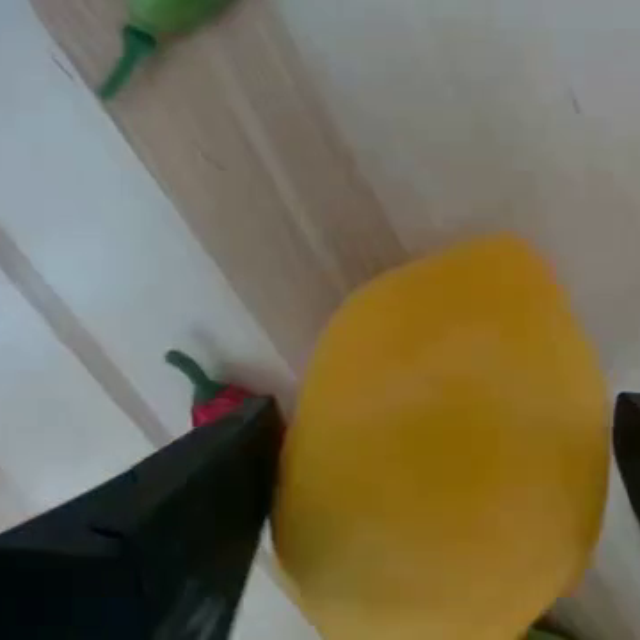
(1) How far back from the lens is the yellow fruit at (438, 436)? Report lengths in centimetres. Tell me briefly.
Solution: Around 7.8 centimetres.
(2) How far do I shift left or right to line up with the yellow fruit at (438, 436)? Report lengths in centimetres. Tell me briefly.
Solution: 0.4 centimetres left.
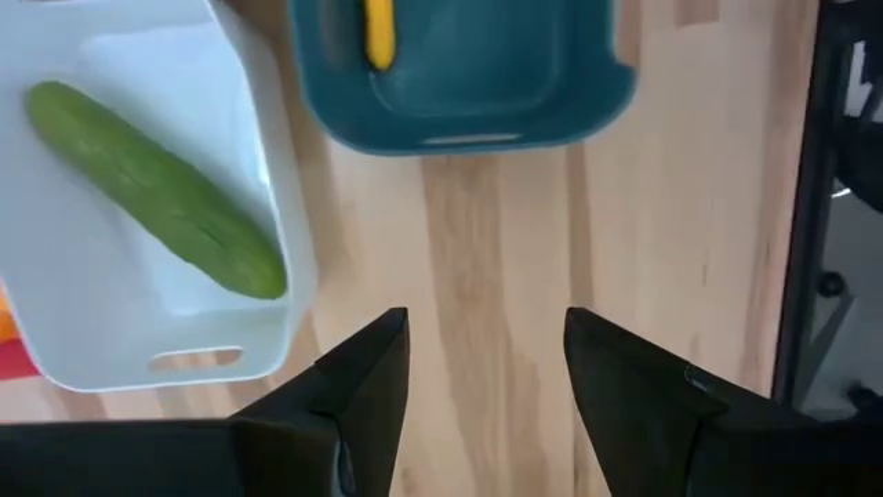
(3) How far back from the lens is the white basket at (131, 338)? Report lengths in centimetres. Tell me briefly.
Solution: Around 27.7 centimetres.
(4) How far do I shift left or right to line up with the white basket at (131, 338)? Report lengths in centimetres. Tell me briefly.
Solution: 20.8 centimetres left.
